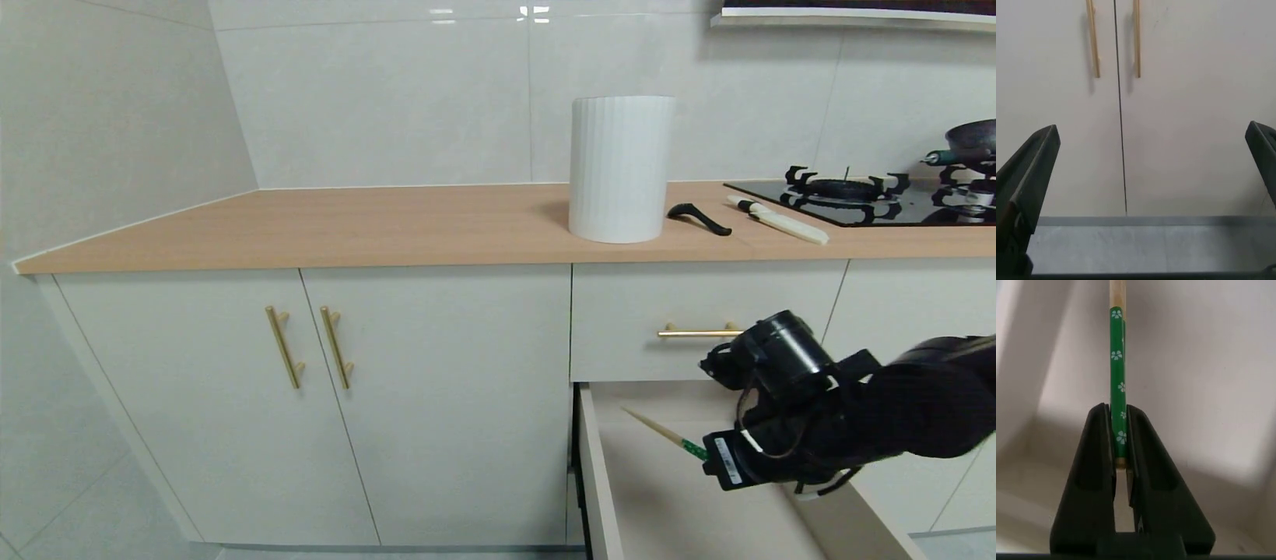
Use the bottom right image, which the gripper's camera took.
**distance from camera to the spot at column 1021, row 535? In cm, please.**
20cm.

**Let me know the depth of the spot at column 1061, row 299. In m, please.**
0.31m.

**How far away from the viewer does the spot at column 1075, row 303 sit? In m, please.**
0.33m.

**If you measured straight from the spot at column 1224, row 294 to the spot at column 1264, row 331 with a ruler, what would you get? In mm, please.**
68mm.

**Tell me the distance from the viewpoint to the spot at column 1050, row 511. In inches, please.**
10in.

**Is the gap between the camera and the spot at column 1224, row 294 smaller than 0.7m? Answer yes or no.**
Yes.

